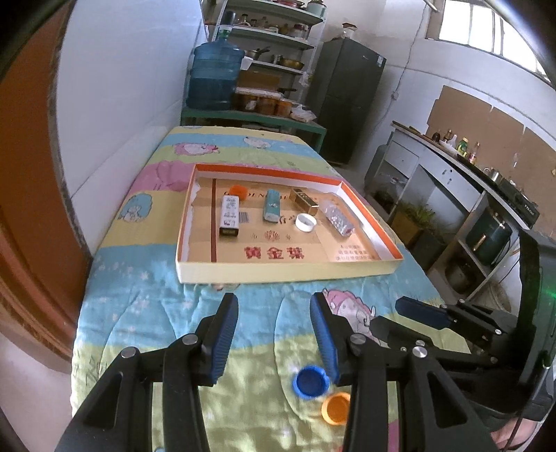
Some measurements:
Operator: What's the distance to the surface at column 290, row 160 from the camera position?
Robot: Estimated at 53.8cm.
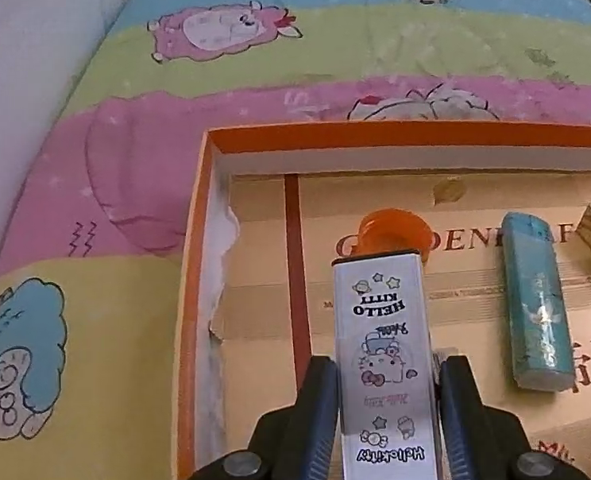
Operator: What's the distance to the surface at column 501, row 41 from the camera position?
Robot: Estimated at 33.5cm.
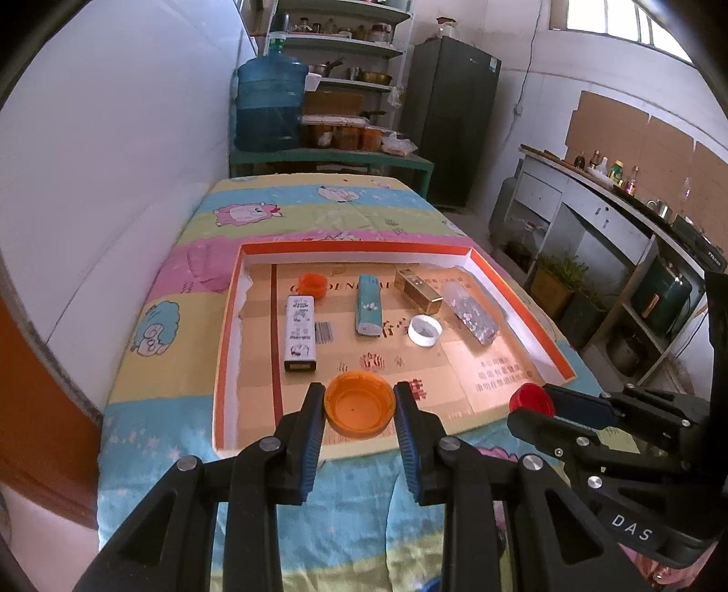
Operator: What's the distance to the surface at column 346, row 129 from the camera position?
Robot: Estimated at 91.0cm.
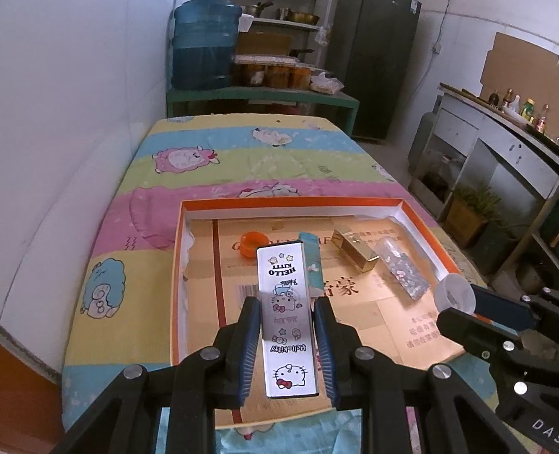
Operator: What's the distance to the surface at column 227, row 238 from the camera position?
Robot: Estimated at 28.0cm.
